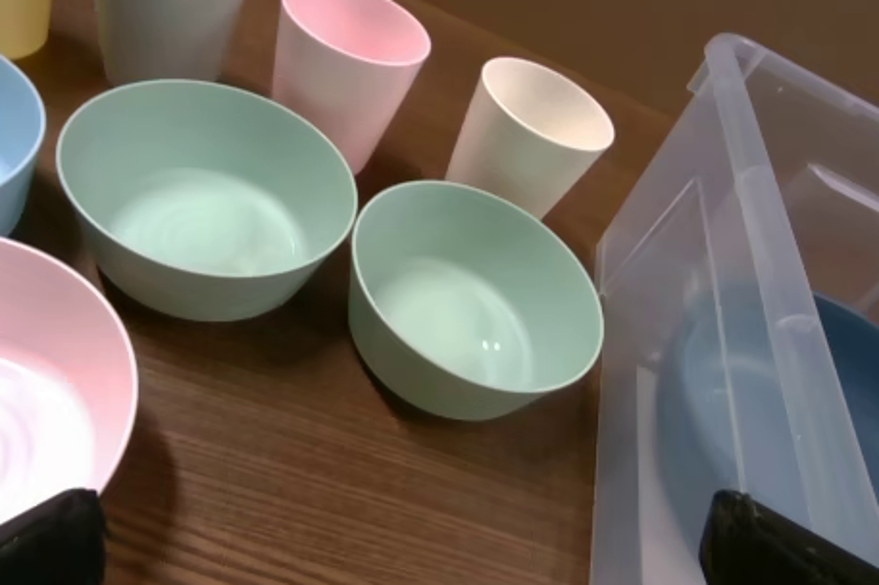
[request] Which way is the container at (801, 199) from the fingertips, left or right, and how far?
[reply] The side offset from the fingertips to the container at (801, 199) works out to 23.1 centimeters right.
[request] How far forward must the end effector still travel before its fingertips draw even with the container at (801, 199)?
[reply] Projected onto the approach axis, the distance from the fingertips to the container at (801, 199) comes to 28.3 centimeters.
